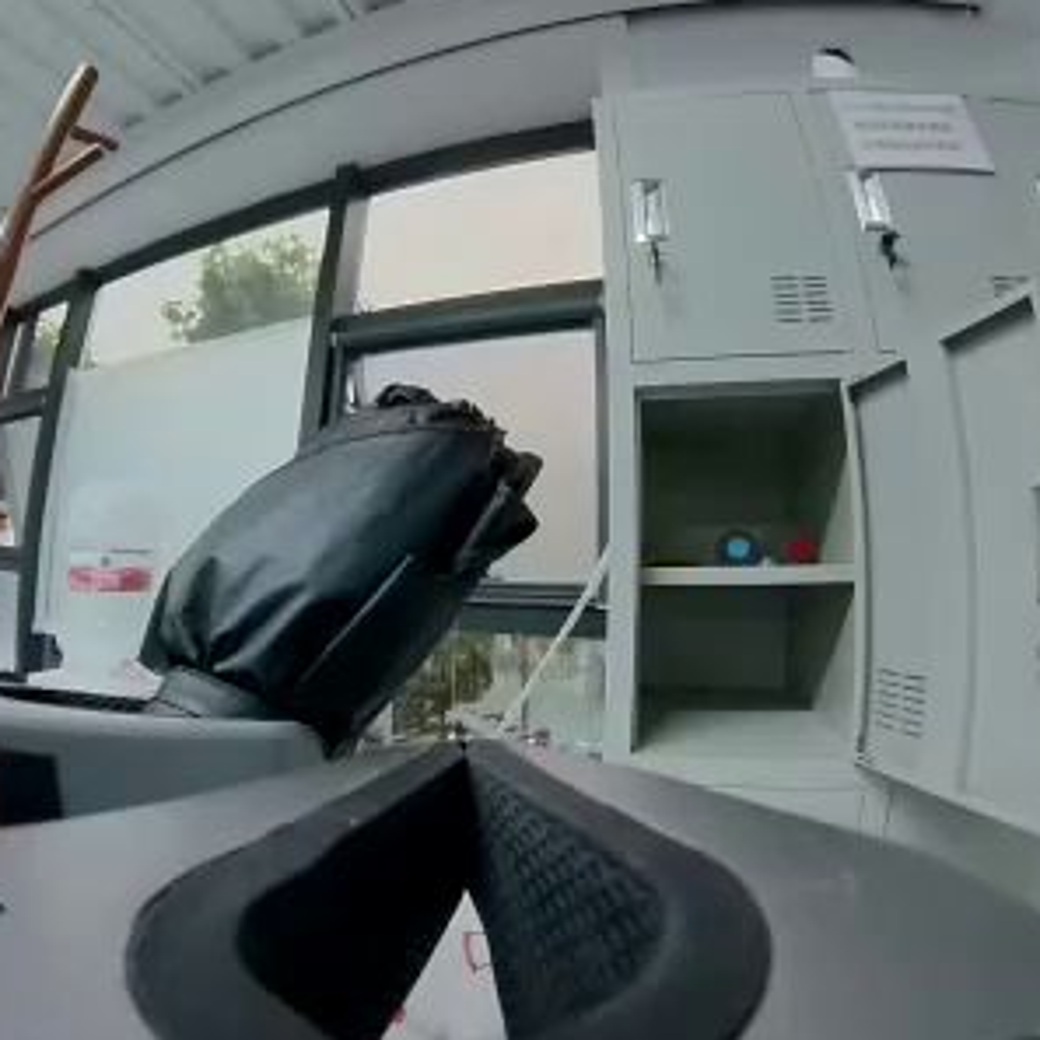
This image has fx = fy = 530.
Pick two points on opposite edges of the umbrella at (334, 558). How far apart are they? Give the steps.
Physical size: about 7.9 cm
Opposite edges: (251, 488), (436, 644)
Size in pixels = sqrt((436 - 251)^2 + (644 - 488)^2) = 242 px
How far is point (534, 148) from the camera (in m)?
1.598
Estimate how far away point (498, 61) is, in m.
1.385
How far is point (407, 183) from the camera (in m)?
1.751
